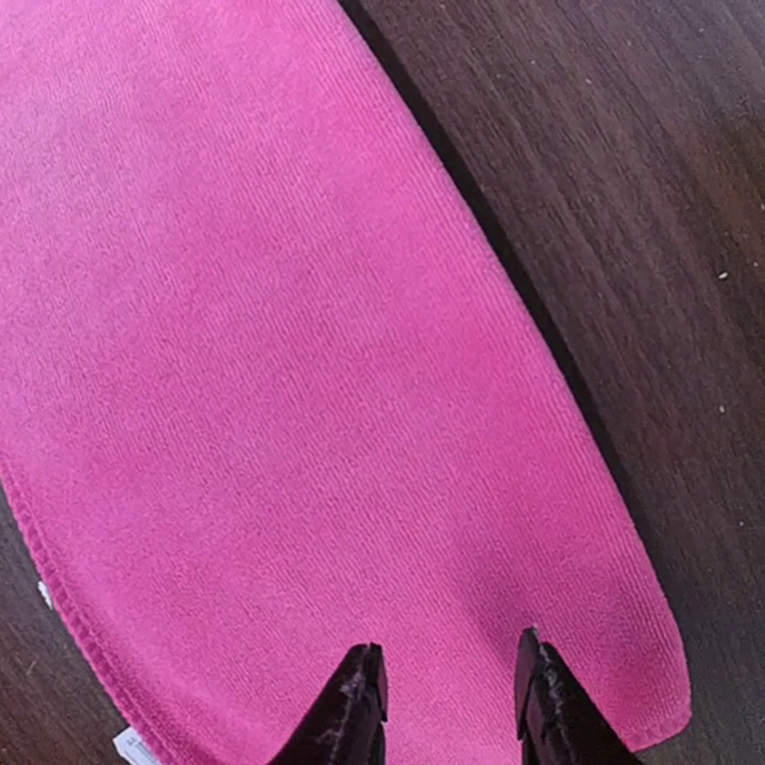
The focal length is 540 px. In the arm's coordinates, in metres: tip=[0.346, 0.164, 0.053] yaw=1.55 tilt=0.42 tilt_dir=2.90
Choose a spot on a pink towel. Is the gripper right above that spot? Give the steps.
Pink towel: pixel (286, 431)
Where the gripper would land: (437, 595)
Offset right in the image ~ -0.036 m
Offset up in the image ~ 0.042 m
Image right, in the arm's axes = (cos(yaw), sin(yaw)) = (cos(1.55), sin(1.55)) = (0.021, 1.000)
Image up, in the arm's axes = (-sin(yaw), cos(yaw)) = (-1.000, 0.021)
Move = offset right * image right + offset up * image up = -0.036 * (0.021, 1.000) + 0.042 * (-1.000, 0.021) = (-0.043, -0.035) m
Target = tip + move = (0.346, 0.164) + (-0.043, -0.035) = (0.303, 0.129) m
Length of the move = sqrt((-0.043)**2 + (-0.035)**2) = 0.055 m
Lined up (within 0.02 m)? 0.055 >= 0.02, so no
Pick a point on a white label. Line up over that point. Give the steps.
White label: pixel (129, 745)
Where the gripper would land: (437, 595)
Offset right in the image ~ -0.095 m
Offset up in the image ~ -0.055 m
Image right, in the arm's axes = (cos(yaw), sin(yaw)) = (cos(1.55), sin(1.55)) = (0.021, 1.000)
Image up, in the arm's axes = (-sin(yaw), cos(yaw)) = (-1.000, 0.021)
Move = offset right * image right + offset up * image up = -0.095 * (0.021, 1.000) + (-0.055) * (-1.000, 0.021) = (0.053, -0.096) m
Target = tip + move = (0.346, 0.164) + (0.053, -0.096) = (0.399, 0.068) m
Length of the move = sqrt(0.053**2 + (-0.096)**2) = 0.110 m
Lined up before moving (within 0.02 m)? 0.110 >= 0.02, so no
